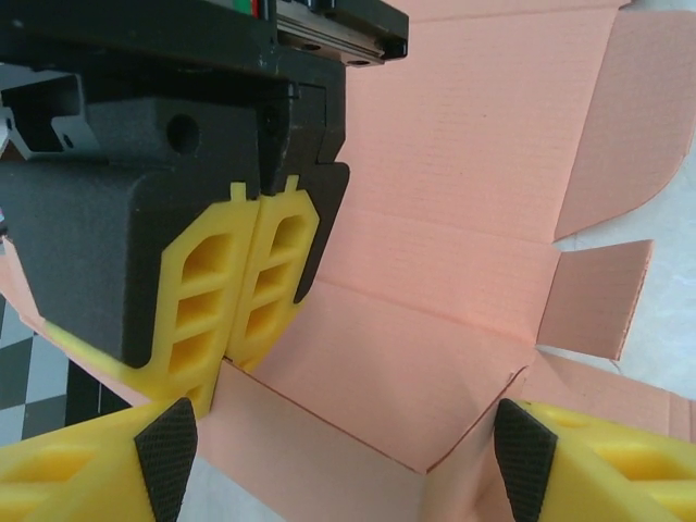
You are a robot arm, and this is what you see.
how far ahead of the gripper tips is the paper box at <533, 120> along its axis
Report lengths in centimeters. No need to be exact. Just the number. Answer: 12
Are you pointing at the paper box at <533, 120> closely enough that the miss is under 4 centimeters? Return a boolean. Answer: False
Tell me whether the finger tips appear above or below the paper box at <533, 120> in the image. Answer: Below
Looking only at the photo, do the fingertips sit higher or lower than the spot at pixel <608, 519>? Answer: Higher
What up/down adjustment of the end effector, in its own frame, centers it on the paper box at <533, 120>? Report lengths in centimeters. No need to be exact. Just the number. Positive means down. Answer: -5
